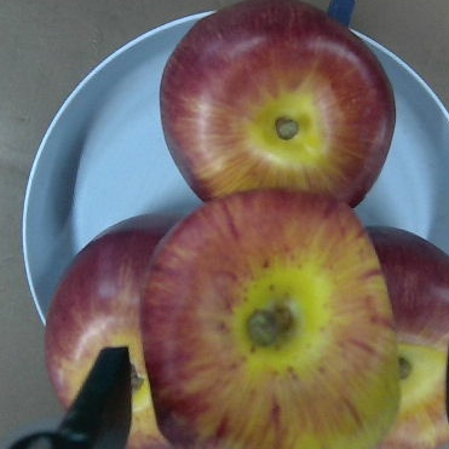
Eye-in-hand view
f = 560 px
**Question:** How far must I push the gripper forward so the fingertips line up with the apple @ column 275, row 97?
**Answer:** Roughly 0.011 meters ahead of the tips.

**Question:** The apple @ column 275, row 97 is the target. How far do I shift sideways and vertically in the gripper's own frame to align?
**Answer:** Move 0.003 meters to the left and 0.076 meters up.

